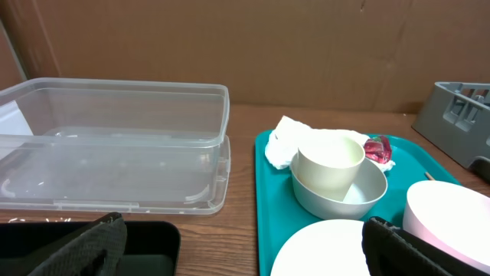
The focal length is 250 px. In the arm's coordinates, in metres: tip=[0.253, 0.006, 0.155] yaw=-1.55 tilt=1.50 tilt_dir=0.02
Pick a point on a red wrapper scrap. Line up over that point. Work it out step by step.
Red wrapper scrap: at (377, 146)
Spot straight below the gripper: below the image
Gap right in the image ≈ 0.221 m
Gap up in the image ≈ 0.278 m
Image right, in the arm's axes = (cos(yaw), sin(yaw)) = (cos(-1.55), sin(-1.55)) = (0.021, -1.000)
Image up, in the arm's axes = (-sin(yaw), cos(yaw)) = (1.000, 0.021)
Move = gap right · image right + gap up · image up = 0.221 · (0.021, -1.000) + 0.278 · (1.000, 0.021) = (0.283, -0.215) m
Target = tip + move = (0.253, 0.006) + (0.283, -0.215) = (0.536, -0.209) m
Distance to move = √(0.283² + (-0.215)²) = 0.355 m
Lined up to begin with (within 0.02 m)? 0.355 ≥ 0.02, so no
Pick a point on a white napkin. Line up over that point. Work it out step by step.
White napkin: at (292, 131)
Spot straight below the gripper: below the image
Gap right in the image ≈ 0.091 m
Gap up in the image ≈ 0.330 m
Image right, in the arm's axes = (cos(yaw), sin(yaw)) = (cos(-1.55), sin(-1.55)) = (0.021, -1.000)
Image up, in the arm's axes = (-sin(yaw), cos(yaw)) = (1.000, 0.021)
Move = gap right · image right + gap up · image up = 0.091 · (0.021, -1.000) + 0.330 · (1.000, 0.021) = (0.332, -0.084) m
Target = tip + move = (0.253, 0.006) + (0.332, -0.084) = (0.585, -0.078) m
Distance to move = √(0.332² + (-0.084)²) = 0.342 m
Lined up to begin with (within 0.02 m)? 0.342 ≥ 0.02, so no
